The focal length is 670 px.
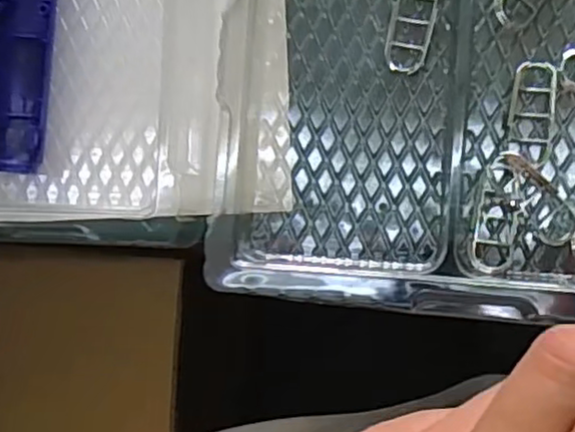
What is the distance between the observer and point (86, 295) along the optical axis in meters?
0.60

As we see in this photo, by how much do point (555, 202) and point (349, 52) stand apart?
128 millimetres

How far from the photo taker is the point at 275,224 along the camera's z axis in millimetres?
345

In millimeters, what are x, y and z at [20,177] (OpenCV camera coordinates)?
(-144, -21, 375)

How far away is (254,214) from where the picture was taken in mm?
345

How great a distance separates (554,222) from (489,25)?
103 mm

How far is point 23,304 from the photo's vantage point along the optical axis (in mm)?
558

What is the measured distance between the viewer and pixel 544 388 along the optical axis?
15.3 centimetres

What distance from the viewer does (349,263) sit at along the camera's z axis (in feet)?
1.10

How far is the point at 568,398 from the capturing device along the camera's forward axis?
151mm

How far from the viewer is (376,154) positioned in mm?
341

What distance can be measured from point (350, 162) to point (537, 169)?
0.305 ft

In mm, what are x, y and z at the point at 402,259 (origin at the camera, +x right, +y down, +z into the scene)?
(58, 21, 334)

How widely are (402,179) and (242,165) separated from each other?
8.2cm

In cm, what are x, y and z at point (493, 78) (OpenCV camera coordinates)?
(10.3, -6.9, 32.8)

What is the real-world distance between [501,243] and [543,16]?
11.5cm

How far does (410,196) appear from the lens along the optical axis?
336 millimetres

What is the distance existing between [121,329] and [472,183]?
0.40m
